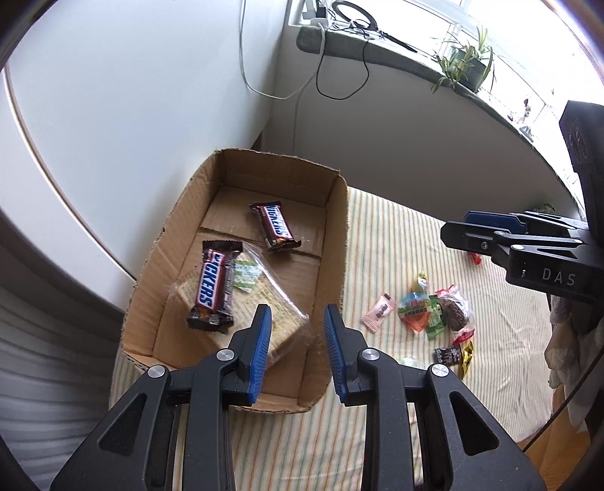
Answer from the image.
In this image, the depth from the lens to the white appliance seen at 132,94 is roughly 12.6 centimetres.
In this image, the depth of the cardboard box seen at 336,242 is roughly 24.2 centimetres.
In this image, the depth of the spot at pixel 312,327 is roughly 22.4 centimetres.
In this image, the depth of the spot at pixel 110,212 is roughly 15.5 centimetres.
